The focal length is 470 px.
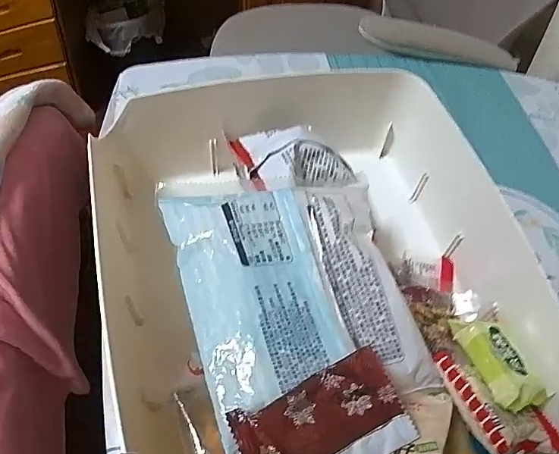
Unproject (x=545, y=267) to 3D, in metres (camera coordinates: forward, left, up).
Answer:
(0.361, -0.231, -0.023)

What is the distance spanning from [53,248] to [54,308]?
3.26 inches

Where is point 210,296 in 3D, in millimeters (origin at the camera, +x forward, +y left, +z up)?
(230, 34, -34)

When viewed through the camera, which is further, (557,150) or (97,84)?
(97,84)

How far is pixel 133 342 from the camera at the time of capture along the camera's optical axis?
249 millimetres

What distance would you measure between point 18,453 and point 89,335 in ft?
0.93

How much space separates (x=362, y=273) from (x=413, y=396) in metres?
0.07

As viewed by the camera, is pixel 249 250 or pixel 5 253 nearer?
pixel 249 250

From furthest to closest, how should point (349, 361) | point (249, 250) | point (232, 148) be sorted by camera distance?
point (232, 148) > point (249, 250) > point (349, 361)

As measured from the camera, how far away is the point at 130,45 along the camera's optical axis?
140.6 centimetres

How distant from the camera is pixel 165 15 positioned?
1.51 m

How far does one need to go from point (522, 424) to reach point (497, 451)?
29mm

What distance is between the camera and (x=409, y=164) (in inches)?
14.90

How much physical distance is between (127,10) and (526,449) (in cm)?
162.9

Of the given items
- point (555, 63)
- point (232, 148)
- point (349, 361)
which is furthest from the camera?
point (555, 63)

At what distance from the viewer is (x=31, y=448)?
0.42 meters

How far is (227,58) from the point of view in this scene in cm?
48.7

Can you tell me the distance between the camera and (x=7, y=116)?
1.776 feet

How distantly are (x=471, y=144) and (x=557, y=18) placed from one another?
0.33m

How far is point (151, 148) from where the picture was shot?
343 mm

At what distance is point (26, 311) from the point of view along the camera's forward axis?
1.593 ft

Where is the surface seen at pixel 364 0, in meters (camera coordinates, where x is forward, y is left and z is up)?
(1.194, -0.230, 0.651)

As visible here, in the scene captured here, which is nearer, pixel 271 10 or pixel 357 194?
pixel 357 194
